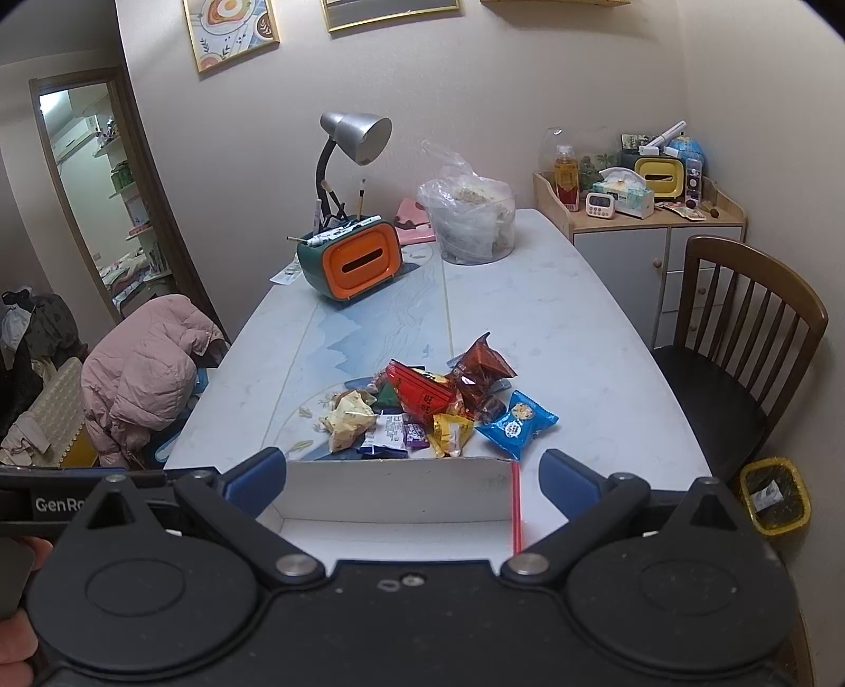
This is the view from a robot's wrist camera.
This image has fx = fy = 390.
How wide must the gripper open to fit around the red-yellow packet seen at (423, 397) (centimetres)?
About 5.4 centimetres
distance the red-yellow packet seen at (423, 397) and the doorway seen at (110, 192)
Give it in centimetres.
About 371.0 centimetres
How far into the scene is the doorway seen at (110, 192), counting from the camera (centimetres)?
About 246.8 centimetres
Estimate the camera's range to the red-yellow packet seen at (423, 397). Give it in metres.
About 0.473 metres
